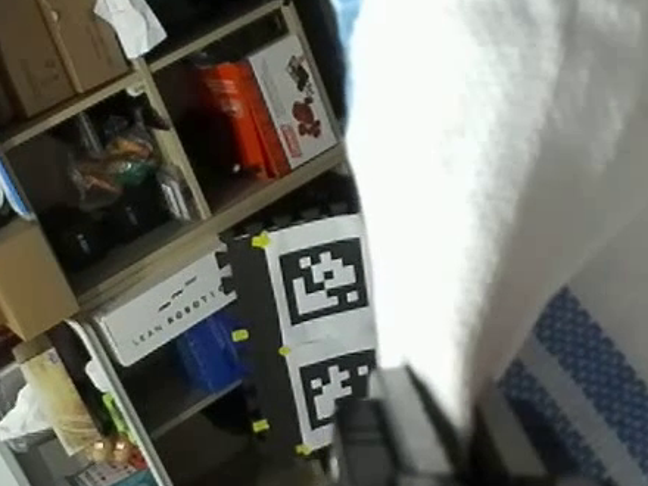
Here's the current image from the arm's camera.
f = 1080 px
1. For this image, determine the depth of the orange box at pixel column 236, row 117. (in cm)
226.8 cm
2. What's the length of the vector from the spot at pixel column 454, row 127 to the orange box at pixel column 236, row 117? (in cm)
212.6 cm
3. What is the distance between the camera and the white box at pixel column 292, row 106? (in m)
2.254 m
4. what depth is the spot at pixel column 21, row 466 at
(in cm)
218.6 cm
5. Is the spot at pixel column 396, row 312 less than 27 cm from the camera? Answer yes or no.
yes
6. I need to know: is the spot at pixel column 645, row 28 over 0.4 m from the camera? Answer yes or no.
no
